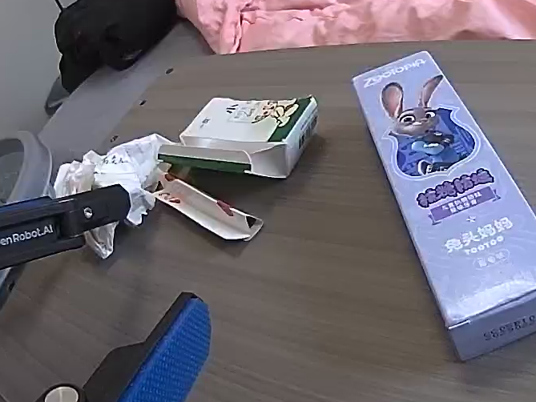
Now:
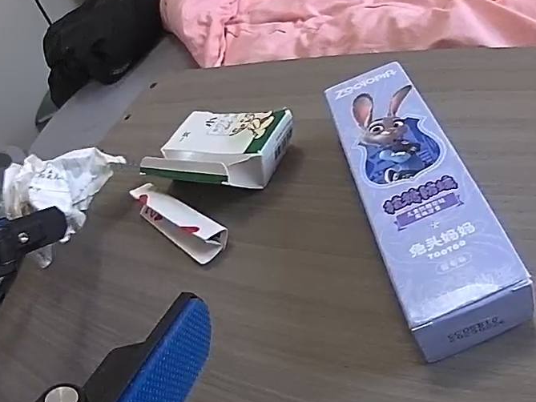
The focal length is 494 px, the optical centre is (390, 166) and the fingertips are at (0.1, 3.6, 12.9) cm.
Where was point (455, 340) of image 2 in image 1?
[490, 339]
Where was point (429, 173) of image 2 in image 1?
[463, 166]
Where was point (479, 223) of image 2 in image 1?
[517, 219]
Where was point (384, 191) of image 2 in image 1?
[418, 184]
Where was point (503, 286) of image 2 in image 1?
out of view
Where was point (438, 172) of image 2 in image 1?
[473, 165]
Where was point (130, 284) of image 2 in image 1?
[147, 276]
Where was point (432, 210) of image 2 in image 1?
[467, 204]
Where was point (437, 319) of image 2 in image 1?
[475, 317]
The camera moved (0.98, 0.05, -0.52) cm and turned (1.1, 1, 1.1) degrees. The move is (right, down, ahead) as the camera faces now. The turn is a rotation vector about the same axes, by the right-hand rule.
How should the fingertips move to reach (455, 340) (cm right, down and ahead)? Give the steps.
Same point in image 1: (490, 339)
Lens distortion: too large to triangulate
Depth ≈ 16.3 cm
Right of the camera ≈ 2.3 cm
Down from the camera ≈ 6.1 cm
Offset = (right, down, depth) − fingertips = (2.3, 6.1, 16.3) − (0.1, 3.6, 12.9) = (2.2, 2.5, 3.4) cm
Between the fingers? no
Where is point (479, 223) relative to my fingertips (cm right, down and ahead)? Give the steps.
Same point in image 1: (517, 219)
Lens distortion: small
Without the rotation = (517, 219) rotated by (-1.1, -1, -1.1) degrees = (509, 226)
Disparity in x = 509 − 479 = 30 px
Pixels from centre = 509 − 390 = 119 px
Depth = (focal length × move right − pixels from centre × move ahead) / disparity = (494 × 0.98 − 119 × (-0.52)) / 30 = (484.12 − (-61.88)) / 30 = 546 / 30 = 18.2 cm
Right of the camera = (x − centre x) × depth / focal length = (479 − 390) × 18.2 / 494 = 3.3 cm
Down from the camera = (y − centre y) × depth / focal length = (223 − 166) × 18.2 / 494 = 2.1 cm
Offset = (right, down, depth) − fingertips = (3.3, 2.1, 18.2) − (0.1, 3.6, 12.9) = (3.2, -1.5, 5.3) cm
Between the fingers? no
